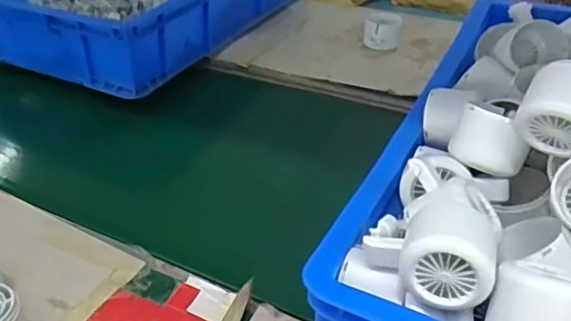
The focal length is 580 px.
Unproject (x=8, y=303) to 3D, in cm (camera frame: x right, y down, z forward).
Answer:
(-23.5, 12.1, 47.4)

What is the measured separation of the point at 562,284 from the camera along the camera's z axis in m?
0.371

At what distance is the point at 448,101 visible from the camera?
0.562m

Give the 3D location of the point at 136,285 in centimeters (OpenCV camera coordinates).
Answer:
(-14.5, 12.2, 55.8)

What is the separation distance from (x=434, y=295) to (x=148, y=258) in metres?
0.308

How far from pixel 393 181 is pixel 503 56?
0.745 ft

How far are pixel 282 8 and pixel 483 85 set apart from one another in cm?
59.7

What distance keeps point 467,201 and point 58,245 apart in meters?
0.413

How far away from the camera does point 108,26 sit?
30.27 inches

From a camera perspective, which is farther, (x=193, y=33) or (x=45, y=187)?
(x=45, y=187)

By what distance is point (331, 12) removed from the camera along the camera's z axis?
1123 millimetres

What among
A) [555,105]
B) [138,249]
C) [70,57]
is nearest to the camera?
[555,105]

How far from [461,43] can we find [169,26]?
0.400m

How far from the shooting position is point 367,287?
16.50 inches

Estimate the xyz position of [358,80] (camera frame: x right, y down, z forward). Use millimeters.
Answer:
(108, -120, 890)

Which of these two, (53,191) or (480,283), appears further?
(53,191)

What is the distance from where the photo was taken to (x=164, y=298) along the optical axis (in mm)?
545

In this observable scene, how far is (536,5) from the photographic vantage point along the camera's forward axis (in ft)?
2.483

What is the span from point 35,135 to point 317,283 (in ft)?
2.705

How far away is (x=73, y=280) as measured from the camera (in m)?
0.563

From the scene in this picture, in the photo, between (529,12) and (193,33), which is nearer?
(529,12)

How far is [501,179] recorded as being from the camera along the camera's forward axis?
1.604 feet

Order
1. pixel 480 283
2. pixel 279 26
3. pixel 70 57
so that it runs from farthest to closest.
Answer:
pixel 279 26 > pixel 70 57 > pixel 480 283
